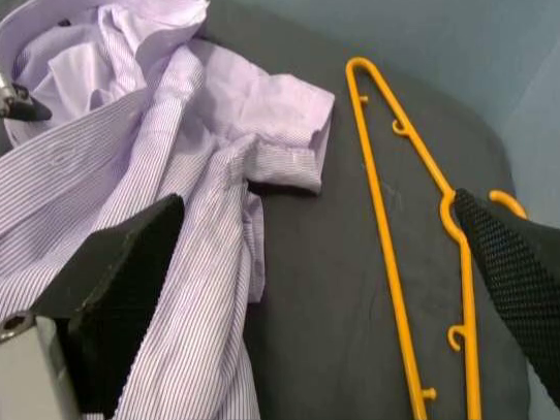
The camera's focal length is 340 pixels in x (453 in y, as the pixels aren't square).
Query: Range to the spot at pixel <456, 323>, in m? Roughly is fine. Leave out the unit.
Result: 0.33
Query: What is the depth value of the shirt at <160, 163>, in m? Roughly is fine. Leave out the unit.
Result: 0.24
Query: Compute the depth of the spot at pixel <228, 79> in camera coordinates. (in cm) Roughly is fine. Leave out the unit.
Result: 43
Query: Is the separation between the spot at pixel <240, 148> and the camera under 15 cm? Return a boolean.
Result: false
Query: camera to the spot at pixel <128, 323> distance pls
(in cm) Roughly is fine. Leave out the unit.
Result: 9
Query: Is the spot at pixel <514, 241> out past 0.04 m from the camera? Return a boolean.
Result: true
